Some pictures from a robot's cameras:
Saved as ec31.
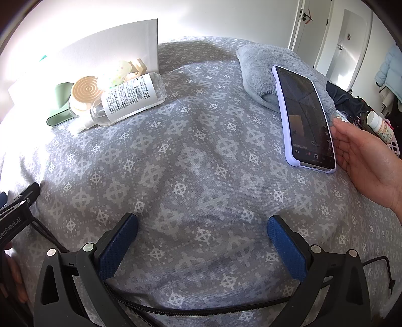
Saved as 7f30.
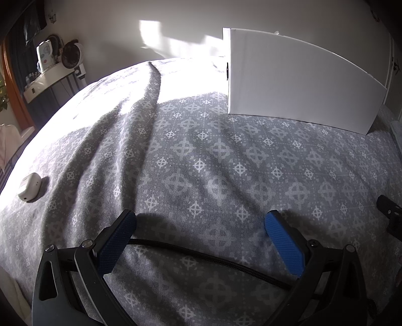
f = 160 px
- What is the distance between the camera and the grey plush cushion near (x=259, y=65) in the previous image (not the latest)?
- 7.8 in.
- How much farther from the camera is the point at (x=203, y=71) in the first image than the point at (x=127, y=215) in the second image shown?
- 6.0 in.
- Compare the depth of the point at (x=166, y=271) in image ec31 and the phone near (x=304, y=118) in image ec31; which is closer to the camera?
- The point at (x=166, y=271) in image ec31.
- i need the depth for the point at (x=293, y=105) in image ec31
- 6.2 in.
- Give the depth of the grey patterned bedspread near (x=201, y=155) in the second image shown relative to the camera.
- 6.1 in.
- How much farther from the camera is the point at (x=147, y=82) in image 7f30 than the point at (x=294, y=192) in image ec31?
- 5.8 in.
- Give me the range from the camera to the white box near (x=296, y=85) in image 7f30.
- 5.9 in.
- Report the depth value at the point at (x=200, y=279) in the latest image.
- 3.3 in.
